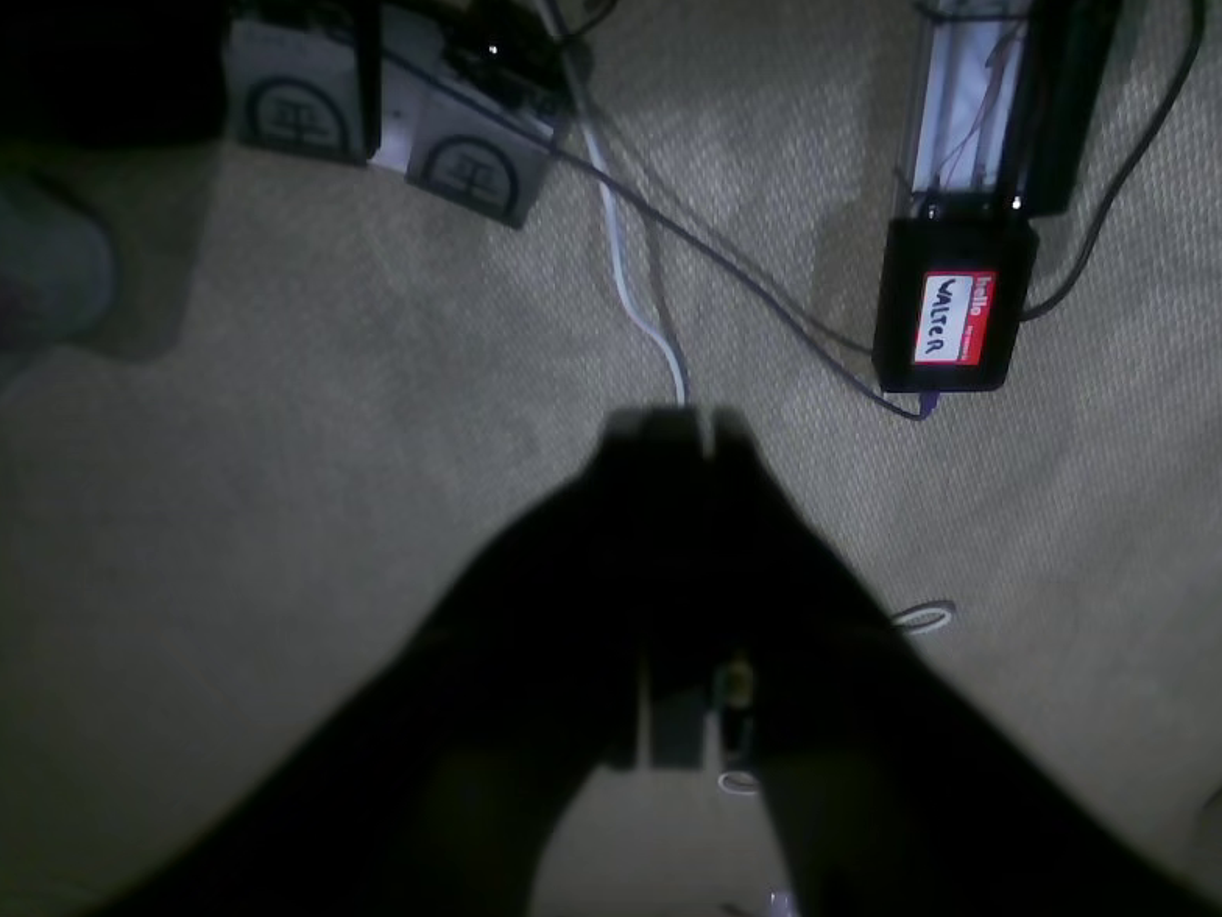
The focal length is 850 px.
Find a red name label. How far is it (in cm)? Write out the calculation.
Position in the image: (954, 314)
Edges: (946, 366), (961, 273)
Span in pixels = √((961 − 946)² + (366 − 273)²) = 94 px
True span ≈ 6.8 cm
Distance = focal length × true span / span in pixels = 850 × 6.8 / 94 = 61.5 cm
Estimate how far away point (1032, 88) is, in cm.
51.9
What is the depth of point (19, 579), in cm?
92.2
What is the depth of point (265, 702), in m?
1.036
